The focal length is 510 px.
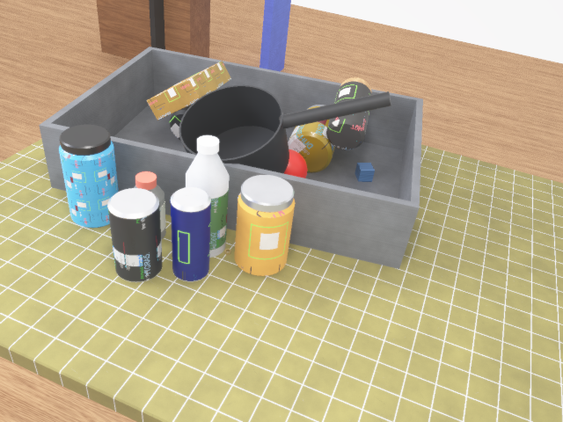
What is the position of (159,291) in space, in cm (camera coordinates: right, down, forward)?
(-17.0, 11.2, 71.8)

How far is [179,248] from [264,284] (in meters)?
0.14

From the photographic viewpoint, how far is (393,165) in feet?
3.47

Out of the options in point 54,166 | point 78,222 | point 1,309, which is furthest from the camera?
point 54,166

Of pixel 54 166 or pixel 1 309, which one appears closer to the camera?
pixel 1 309

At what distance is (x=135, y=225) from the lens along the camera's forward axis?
66.2cm

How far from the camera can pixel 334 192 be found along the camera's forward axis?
0.75 meters

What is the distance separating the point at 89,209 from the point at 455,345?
1.854 feet

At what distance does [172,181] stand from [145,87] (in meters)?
0.41

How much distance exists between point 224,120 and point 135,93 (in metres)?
0.28

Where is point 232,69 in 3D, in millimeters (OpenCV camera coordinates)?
(-104, -304, 1100)

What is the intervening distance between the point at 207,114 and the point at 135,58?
0.29 meters

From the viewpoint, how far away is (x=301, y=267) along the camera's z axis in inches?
30.98

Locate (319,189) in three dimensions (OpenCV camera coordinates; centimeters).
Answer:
(5.6, -3.2, 75.8)

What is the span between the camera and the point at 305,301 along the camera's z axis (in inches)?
28.77

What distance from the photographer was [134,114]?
110.3 centimetres

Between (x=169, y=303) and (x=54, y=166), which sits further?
(x=54, y=166)

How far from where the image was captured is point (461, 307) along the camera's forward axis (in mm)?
754

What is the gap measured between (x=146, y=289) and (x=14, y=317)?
166 millimetres

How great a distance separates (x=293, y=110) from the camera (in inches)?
44.16

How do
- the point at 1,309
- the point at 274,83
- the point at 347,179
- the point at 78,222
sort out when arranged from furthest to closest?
the point at 274,83 > the point at 347,179 > the point at 78,222 > the point at 1,309

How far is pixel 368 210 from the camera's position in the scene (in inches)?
29.87
